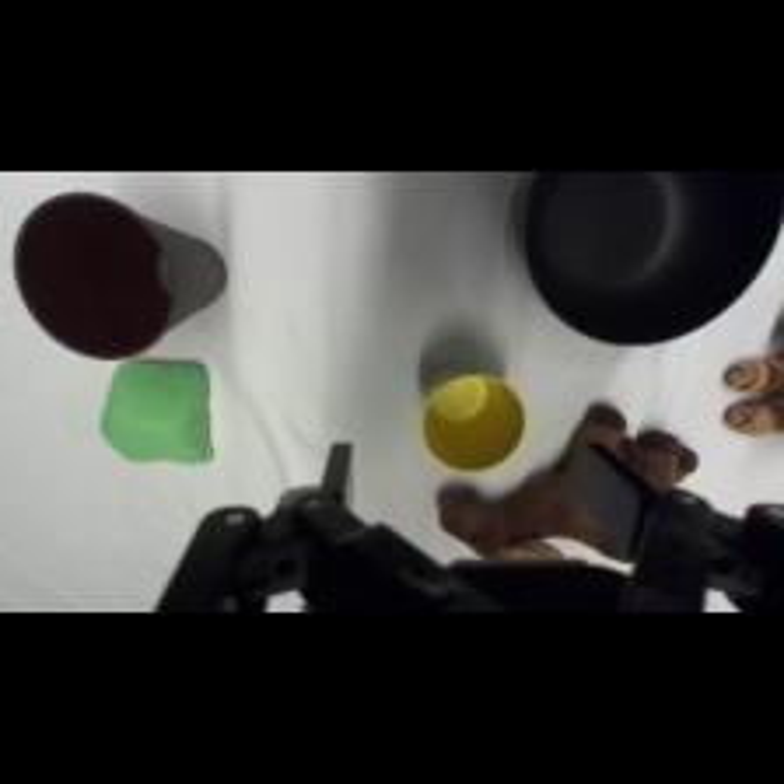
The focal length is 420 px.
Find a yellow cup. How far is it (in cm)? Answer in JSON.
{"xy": [474, 421], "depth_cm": 38.4}
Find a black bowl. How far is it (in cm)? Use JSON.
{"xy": [652, 250], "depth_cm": 35.1}
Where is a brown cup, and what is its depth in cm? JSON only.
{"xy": [110, 271], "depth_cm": 31.3}
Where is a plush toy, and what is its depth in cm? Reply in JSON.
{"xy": [554, 502], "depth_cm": 37.4}
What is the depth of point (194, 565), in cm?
8.6
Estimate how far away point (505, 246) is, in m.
0.36
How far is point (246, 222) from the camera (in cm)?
35.5
